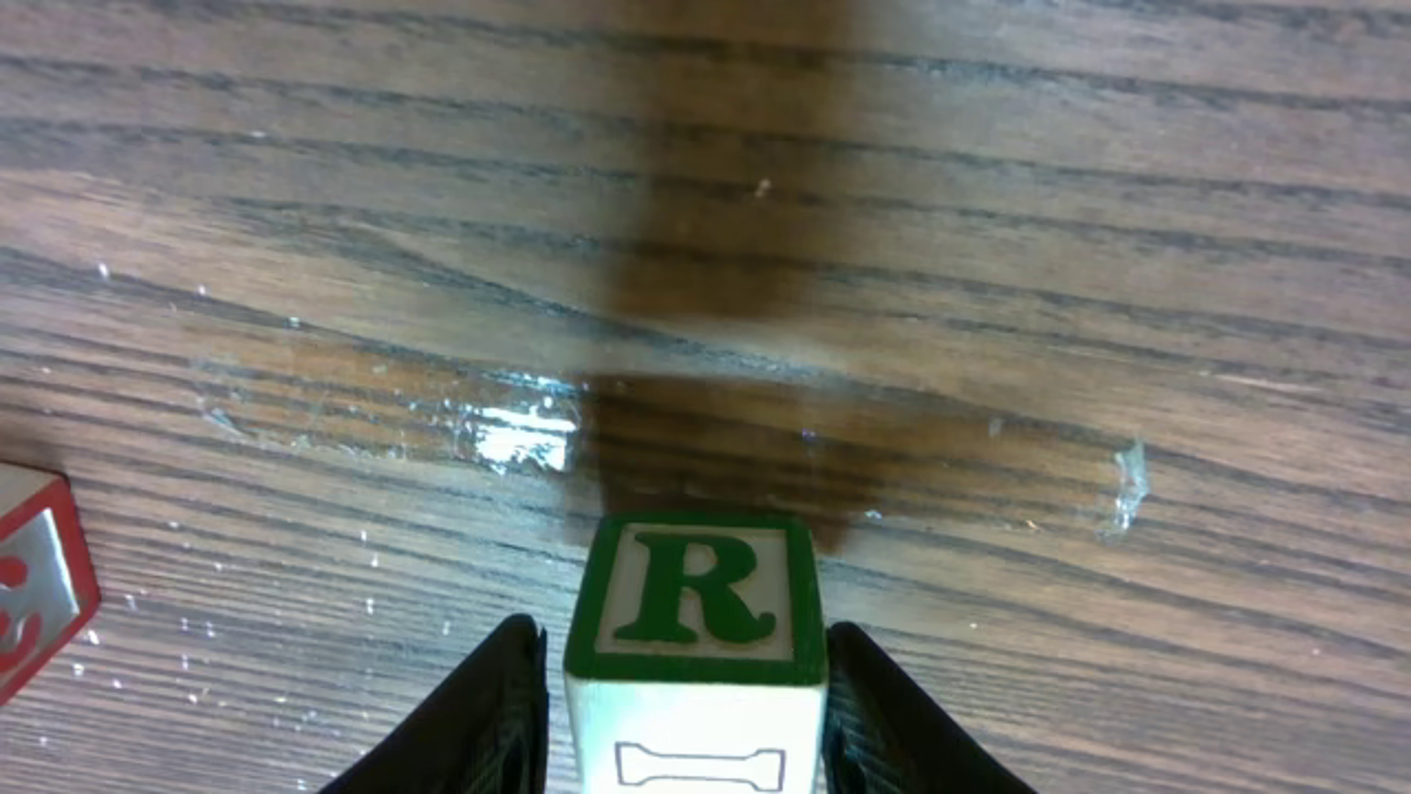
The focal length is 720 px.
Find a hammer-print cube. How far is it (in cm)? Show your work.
Position in the image: (693, 660)
Endpoints: (567, 653), (823, 653)
Size in the image = 823 - 567 = 256 px
Physical size: about 2.9 cm
Depth = focal length * physical size / size in the image = 720 * 2.9 / 256 = 8.2 cm
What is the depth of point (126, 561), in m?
0.115
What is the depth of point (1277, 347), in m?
0.086
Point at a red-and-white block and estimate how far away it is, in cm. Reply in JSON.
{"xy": [51, 596], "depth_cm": 10.9}
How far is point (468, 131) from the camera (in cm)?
7.9
